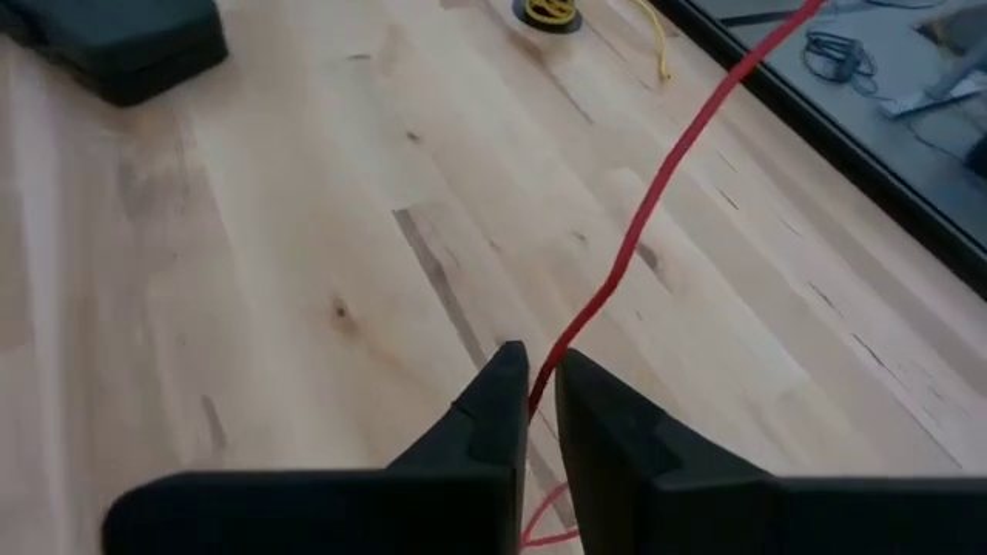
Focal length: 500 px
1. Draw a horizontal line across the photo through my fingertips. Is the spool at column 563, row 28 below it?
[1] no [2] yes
[1]
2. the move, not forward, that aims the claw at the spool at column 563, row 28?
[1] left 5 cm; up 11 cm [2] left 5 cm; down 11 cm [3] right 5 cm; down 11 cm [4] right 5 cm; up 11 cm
[4]
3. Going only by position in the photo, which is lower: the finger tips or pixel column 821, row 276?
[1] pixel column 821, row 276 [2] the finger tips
[2]
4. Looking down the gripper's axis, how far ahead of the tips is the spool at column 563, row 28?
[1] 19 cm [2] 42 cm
[2]
